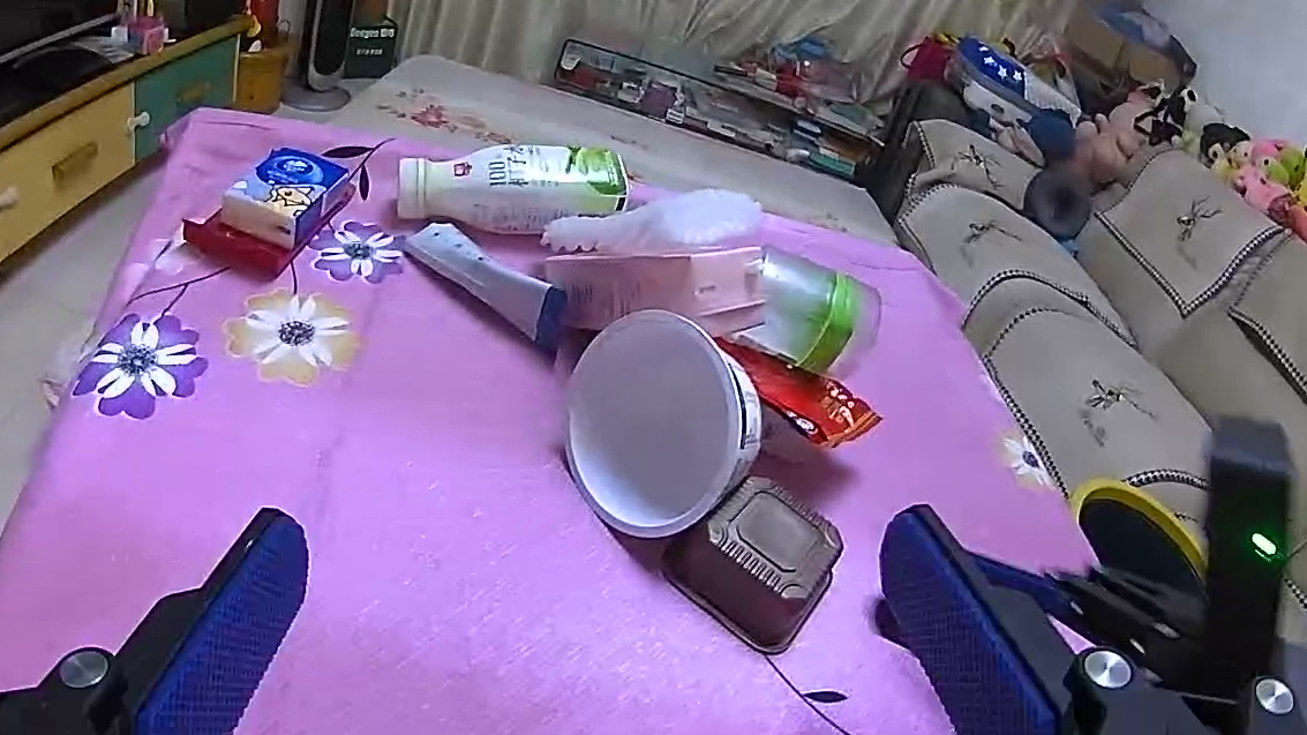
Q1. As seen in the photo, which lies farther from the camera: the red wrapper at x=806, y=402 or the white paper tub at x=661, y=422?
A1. The red wrapper

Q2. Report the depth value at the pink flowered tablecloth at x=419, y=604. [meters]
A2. ~0.255 m

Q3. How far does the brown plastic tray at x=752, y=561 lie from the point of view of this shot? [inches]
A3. ~11.1 in

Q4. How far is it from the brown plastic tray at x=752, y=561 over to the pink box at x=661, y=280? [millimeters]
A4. ~135 mm

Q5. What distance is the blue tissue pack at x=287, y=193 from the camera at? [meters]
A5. ~0.399 m

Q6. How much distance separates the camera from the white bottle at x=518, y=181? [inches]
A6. ~17.7 in

